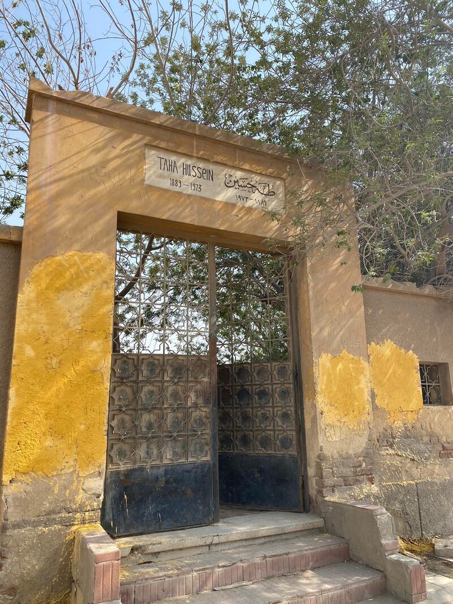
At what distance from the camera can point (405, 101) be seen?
543cm

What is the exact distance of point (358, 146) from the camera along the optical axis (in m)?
5.11

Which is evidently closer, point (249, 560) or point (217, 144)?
point (249, 560)

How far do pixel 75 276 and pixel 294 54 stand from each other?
13.1ft

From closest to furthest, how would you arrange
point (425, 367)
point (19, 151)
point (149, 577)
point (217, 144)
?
point (149, 577) → point (217, 144) → point (425, 367) → point (19, 151)

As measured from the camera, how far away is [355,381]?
17.3ft

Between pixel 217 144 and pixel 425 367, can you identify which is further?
pixel 425 367

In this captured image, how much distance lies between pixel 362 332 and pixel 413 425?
1411 mm

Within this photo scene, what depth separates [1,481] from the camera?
134 inches

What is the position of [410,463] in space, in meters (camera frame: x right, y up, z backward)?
(2.25, -1.96, -5.61)

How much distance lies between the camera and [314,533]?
458 cm

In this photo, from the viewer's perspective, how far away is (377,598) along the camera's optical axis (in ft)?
12.6

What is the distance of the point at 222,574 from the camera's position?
3.66 meters

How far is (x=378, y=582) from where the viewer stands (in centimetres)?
391

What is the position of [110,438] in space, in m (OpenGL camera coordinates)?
(-1.04, -1.22, -4.12)

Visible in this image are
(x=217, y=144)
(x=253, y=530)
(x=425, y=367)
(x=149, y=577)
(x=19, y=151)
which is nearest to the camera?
(x=149, y=577)

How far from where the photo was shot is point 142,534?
4055 mm

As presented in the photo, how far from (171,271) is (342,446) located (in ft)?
8.67

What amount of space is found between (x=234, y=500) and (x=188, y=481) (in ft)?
4.02

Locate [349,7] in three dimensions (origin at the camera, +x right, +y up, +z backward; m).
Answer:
(1.45, 3.49, -5.45)

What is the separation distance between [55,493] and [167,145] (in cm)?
334

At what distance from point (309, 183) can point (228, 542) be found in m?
3.97

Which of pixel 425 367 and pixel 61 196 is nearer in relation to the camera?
pixel 61 196
